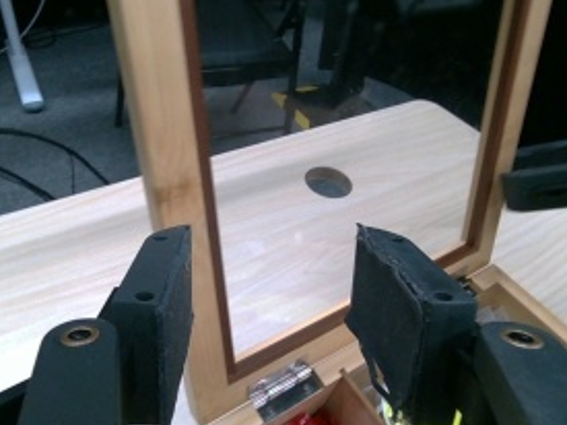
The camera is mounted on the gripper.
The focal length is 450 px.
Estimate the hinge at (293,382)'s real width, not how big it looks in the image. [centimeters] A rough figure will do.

I'd say 2 cm.

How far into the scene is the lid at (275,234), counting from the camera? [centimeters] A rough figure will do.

Depth: 20 cm.

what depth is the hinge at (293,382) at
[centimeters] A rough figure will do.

Depth: 23 cm.

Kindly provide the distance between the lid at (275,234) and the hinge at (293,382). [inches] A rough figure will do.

roughly 3 in

